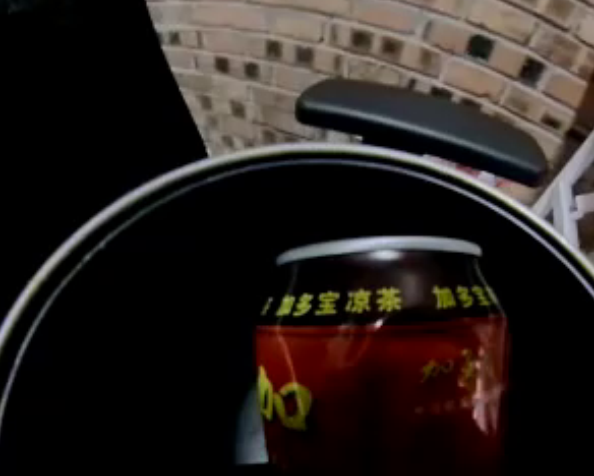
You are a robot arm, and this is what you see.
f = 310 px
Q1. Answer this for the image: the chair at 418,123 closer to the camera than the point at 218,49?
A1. yes

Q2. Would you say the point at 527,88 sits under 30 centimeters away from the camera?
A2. no

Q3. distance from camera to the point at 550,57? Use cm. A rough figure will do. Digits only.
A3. 39

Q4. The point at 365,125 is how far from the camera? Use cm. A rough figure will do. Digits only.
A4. 27

